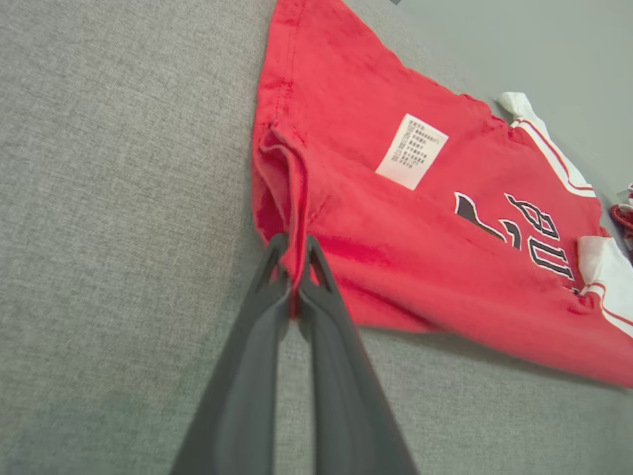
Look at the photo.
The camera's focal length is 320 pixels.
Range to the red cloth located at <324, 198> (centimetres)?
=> It's 14.9 cm away.
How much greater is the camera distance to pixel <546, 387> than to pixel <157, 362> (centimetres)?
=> I'd say 12.7 cm.
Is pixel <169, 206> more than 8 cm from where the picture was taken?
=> yes
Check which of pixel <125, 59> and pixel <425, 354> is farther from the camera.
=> I think pixel <425, 354>.
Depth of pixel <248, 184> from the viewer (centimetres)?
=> Its depth is about 14.9 cm.
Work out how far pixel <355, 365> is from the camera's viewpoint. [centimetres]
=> About 6.7 cm.
